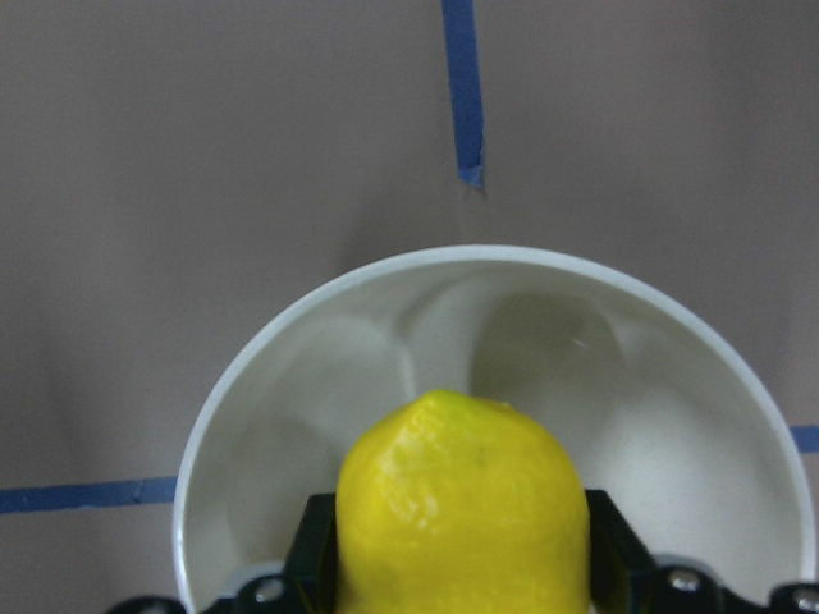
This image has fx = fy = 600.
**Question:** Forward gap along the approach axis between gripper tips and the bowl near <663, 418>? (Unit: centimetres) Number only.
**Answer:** 3.1

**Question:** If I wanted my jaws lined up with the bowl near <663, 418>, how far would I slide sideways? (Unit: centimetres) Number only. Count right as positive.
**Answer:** 6.8

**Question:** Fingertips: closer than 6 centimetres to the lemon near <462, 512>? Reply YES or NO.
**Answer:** YES.

